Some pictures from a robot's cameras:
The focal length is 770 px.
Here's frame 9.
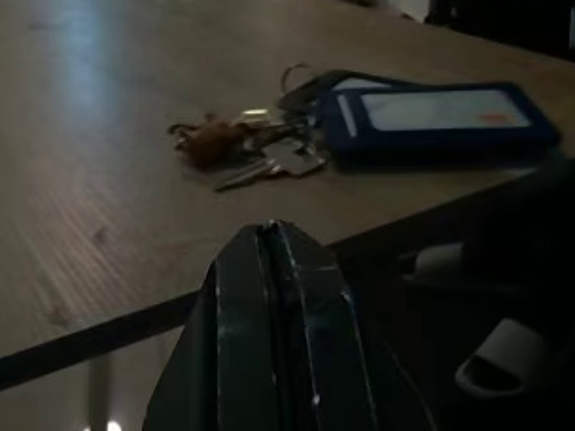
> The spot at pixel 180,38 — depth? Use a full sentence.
The scene depth at the spot at pixel 180,38 is 688 millimetres.
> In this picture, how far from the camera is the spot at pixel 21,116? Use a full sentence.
Measured from the camera, the spot at pixel 21,116 is 512 millimetres away.
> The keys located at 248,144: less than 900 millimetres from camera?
Yes.
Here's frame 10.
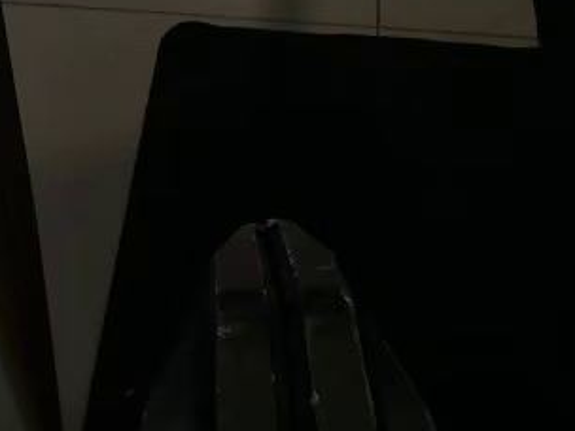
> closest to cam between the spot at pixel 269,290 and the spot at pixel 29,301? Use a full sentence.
Weighing the spot at pixel 269,290 against the spot at pixel 29,301 for camera distance, the nearer is the spot at pixel 269,290.
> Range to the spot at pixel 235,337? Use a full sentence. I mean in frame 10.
The estimated depth of the spot at pixel 235,337 from the camera is 81 millimetres.
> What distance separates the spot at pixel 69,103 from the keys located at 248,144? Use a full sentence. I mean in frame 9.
Measured in 3D, the distance from the spot at pixel 69,103 to the keys located at 248,144 is 159 millimetres.
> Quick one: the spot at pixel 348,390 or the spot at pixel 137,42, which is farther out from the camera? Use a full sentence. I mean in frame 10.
Measured from the camera, the farther of the spot at pixel 137,42 and the spot at pixel 348,390 is the spot at pixel 137,42.
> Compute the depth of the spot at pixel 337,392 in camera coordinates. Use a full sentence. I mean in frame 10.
The estimated depth of the spot at pixel 337,392 from the camera is 77 millimetres.
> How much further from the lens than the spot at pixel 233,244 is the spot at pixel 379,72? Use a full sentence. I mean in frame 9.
Relative to the spot at pixel 233,244, the spot at pixel 379,72 is further back by 479 millimetres.
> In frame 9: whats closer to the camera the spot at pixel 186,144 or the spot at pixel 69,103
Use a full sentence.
Between the spot at pixel 186,144 and the spot at pixel 69,103, the one more in the foreground is the spot at pixel 186,144.
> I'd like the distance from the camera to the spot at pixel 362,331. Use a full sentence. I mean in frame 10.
The spot at pixel 362,331 has a depth from the camera of 84 millimetres.
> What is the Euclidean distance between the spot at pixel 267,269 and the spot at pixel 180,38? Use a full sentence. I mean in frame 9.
As the crow flies, the spot at pixel 267,269 to the spot at pixel 180,38 is 626 millimetres.
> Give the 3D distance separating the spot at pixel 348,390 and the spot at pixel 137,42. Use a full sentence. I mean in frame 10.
The real-world distance between the spot at pixel 348,390 and the spot at pixel 137,42 is approximately 946 millimetres.
